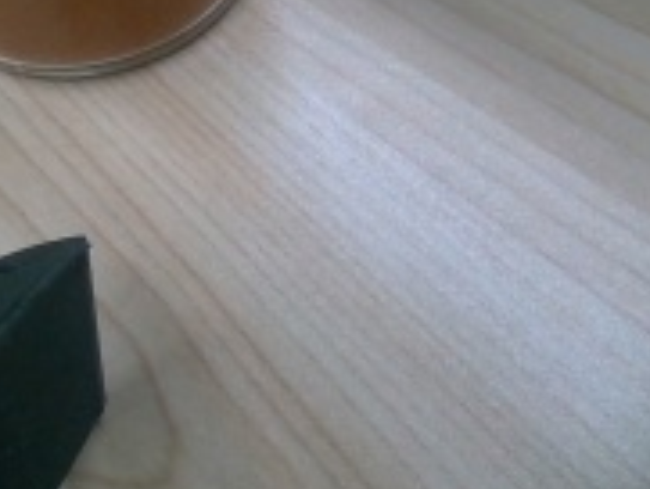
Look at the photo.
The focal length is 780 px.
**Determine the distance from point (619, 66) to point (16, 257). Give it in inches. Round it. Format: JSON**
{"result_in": 3}

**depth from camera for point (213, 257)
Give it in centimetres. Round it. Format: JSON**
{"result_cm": 10}

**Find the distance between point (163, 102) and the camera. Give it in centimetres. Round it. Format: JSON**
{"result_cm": 11}

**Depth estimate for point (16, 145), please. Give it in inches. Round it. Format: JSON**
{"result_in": 4}

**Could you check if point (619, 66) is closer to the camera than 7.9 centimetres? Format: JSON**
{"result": false}

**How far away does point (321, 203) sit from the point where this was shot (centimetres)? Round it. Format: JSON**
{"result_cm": 10}

